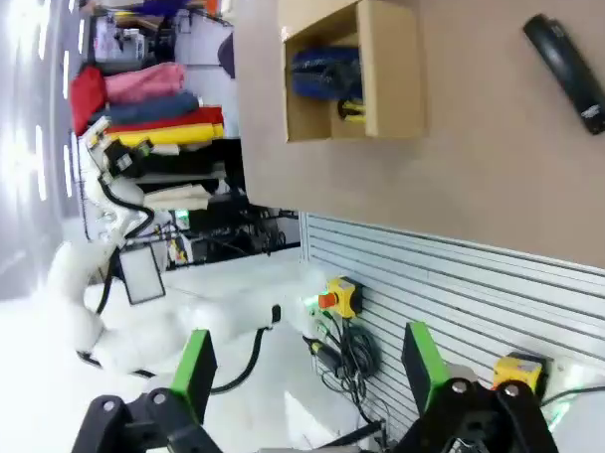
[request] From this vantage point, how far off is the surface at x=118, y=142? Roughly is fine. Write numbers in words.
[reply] Seventy-five centimetres.
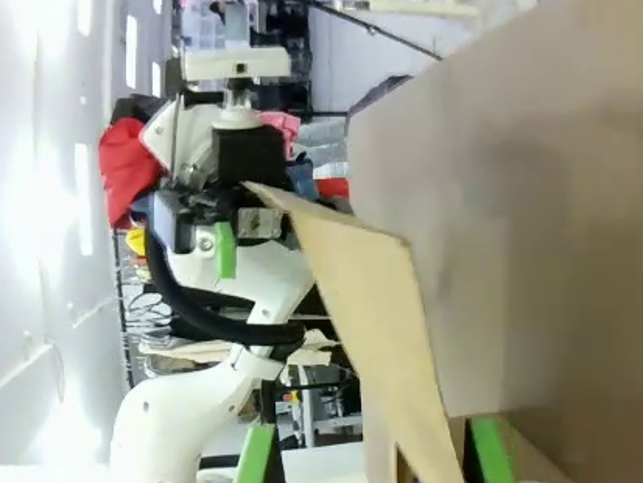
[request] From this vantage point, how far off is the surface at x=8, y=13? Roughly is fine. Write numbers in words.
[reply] Three hundred thirty centimetres.
